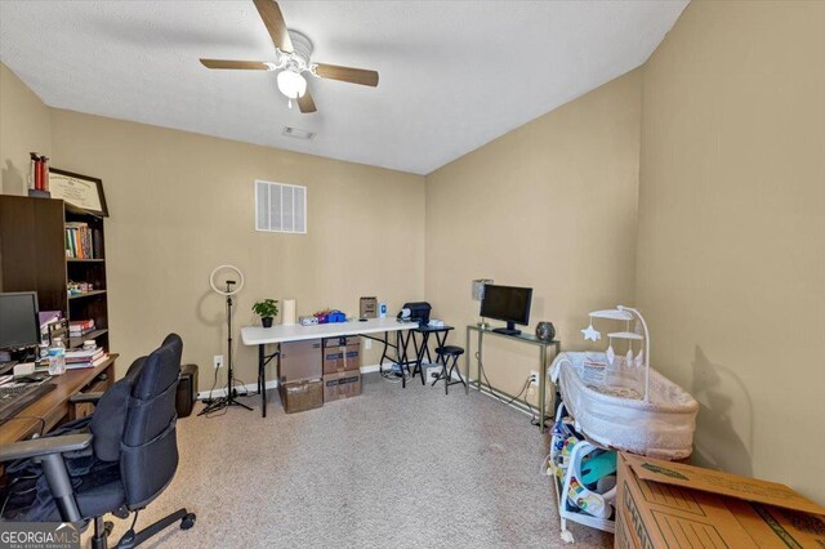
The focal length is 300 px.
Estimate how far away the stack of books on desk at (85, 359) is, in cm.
200.2
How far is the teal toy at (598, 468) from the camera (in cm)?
160.4
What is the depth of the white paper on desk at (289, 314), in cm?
341.8
